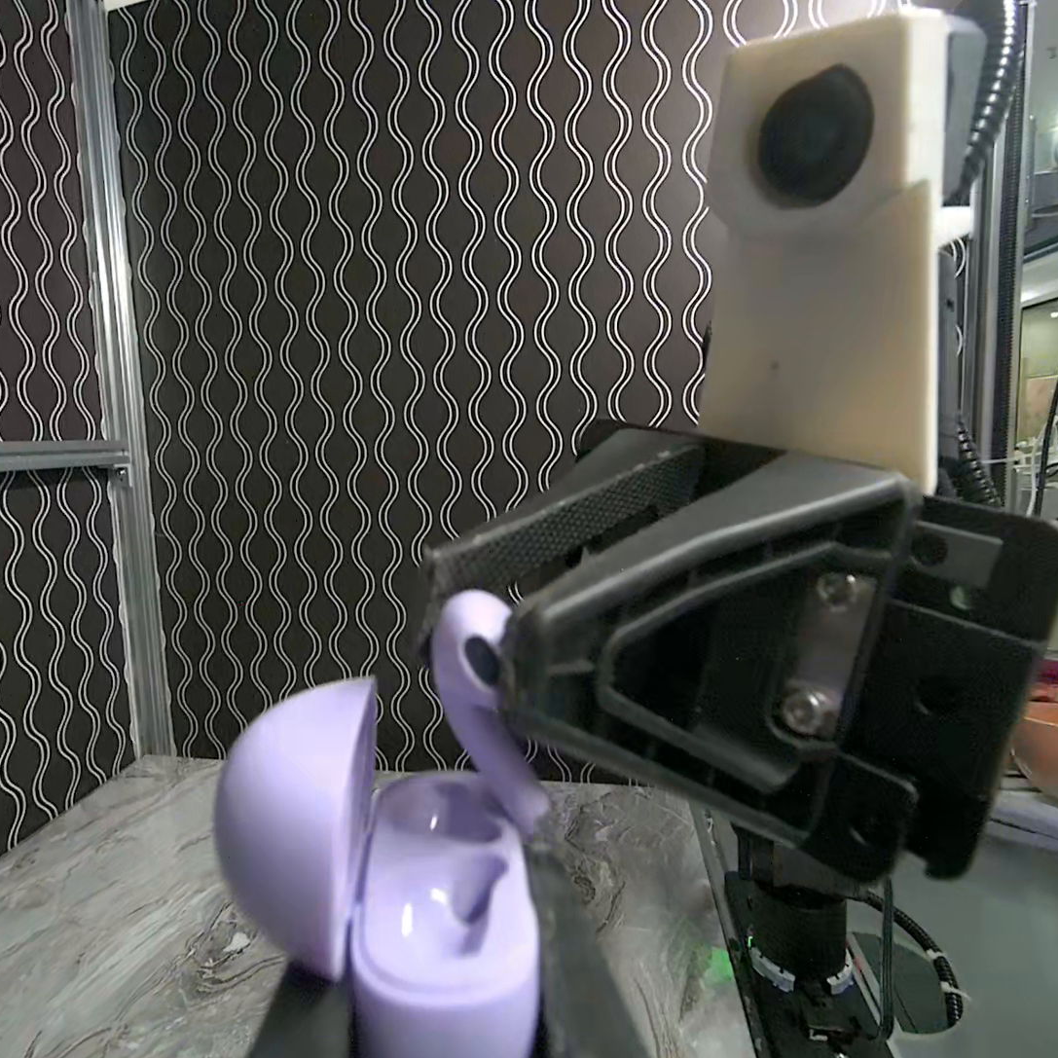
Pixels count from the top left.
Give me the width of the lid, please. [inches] 0.7 inches
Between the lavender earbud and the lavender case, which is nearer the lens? the lavender case
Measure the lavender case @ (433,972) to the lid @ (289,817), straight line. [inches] 0.8 inches
